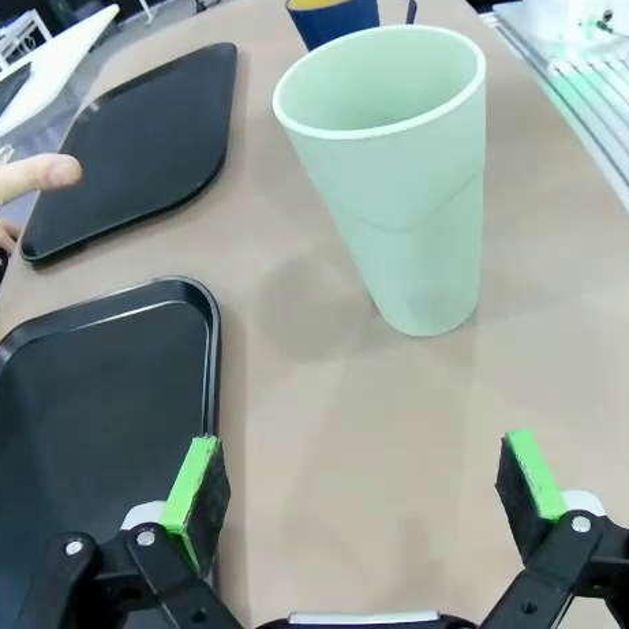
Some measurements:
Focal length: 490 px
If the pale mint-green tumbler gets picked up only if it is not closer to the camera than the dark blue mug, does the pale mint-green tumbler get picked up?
No
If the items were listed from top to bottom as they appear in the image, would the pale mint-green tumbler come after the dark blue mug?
Yes
